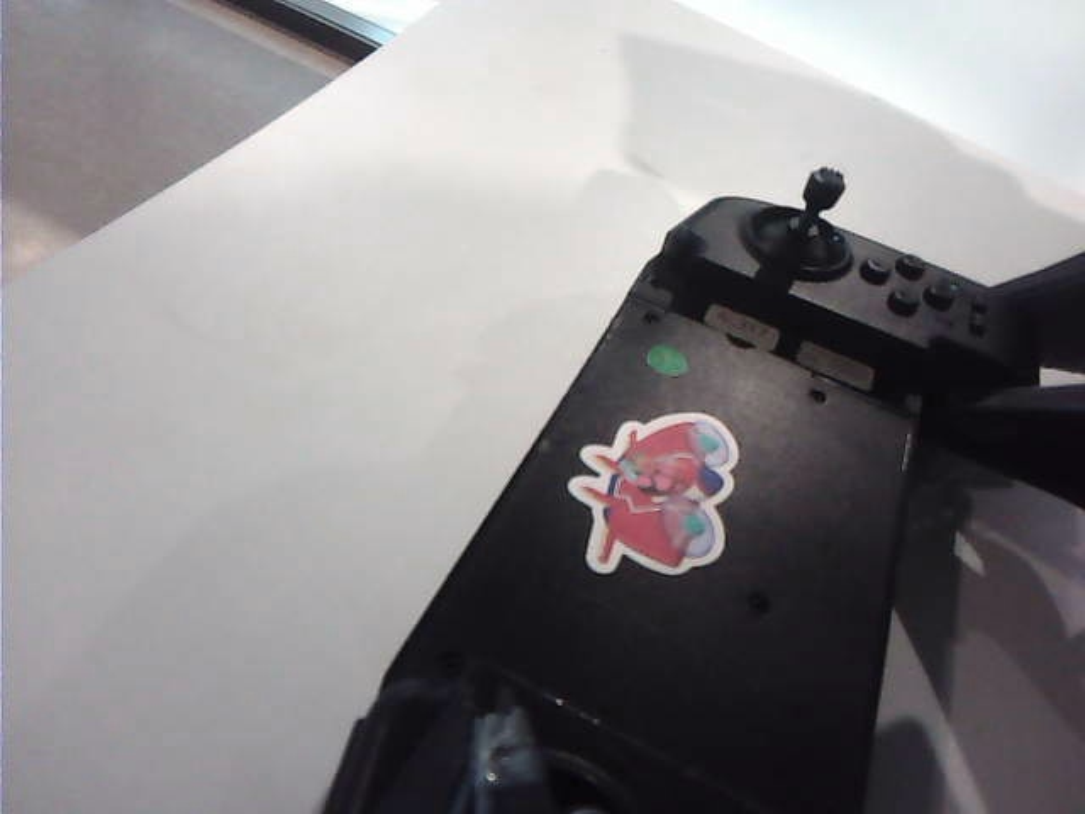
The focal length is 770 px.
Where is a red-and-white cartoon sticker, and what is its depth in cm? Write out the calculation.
Position in the image: (656, 487)
Edges: (570, 490), (727, 494)
Size in the image = √((727 − 570)² + (494 − 490)²) = 157 px
Physical size ≈ 3.5 cm
Distance from the camera = focal length × physical size / size in the image = 770 × 3.5 / 157 = 17.2 cm
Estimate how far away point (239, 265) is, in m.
0.21
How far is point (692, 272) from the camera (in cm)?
20.5
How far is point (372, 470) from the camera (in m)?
0.18
